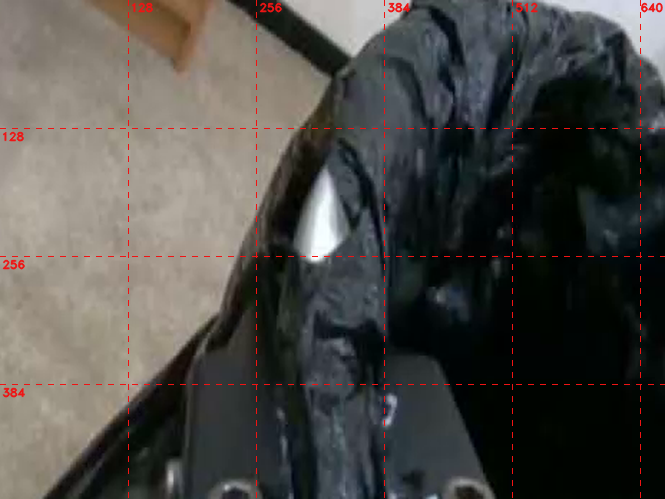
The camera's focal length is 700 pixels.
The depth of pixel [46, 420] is 20 inches.
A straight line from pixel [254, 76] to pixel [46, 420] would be 28 inches long.
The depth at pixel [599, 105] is 8 inches.
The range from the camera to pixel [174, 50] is 39 inches.
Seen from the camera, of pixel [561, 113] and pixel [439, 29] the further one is pixel [561, 113].
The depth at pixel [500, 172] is 7 inches.
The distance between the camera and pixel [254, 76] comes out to 45 inches.
